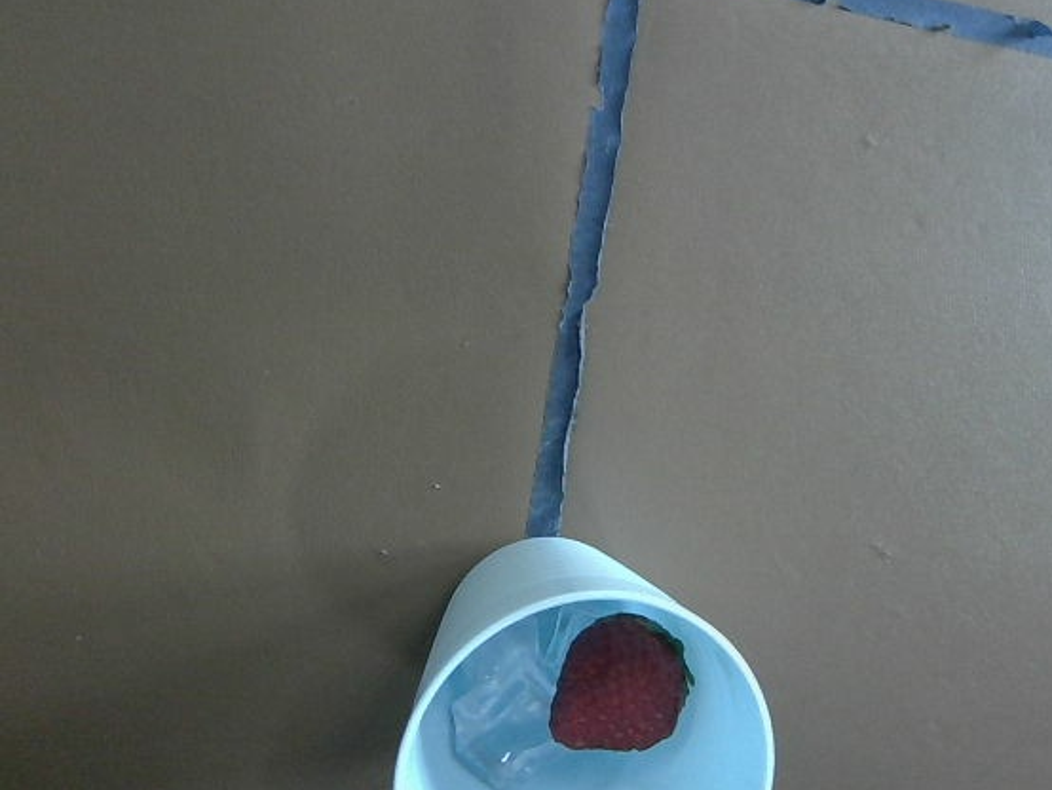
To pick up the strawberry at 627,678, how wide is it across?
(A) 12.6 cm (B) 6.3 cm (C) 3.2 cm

(C) 3.2 cm

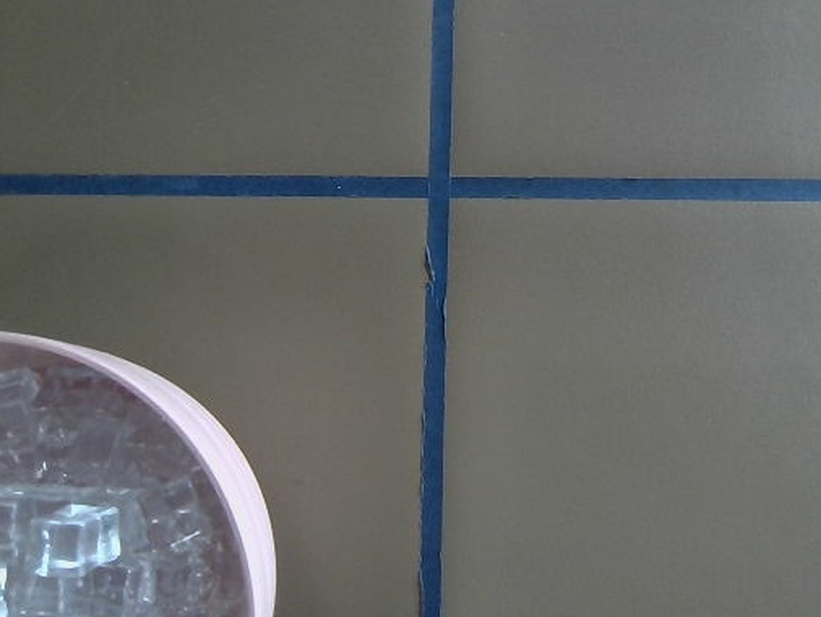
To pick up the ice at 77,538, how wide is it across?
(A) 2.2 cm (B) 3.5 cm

(B) 3.5 cm

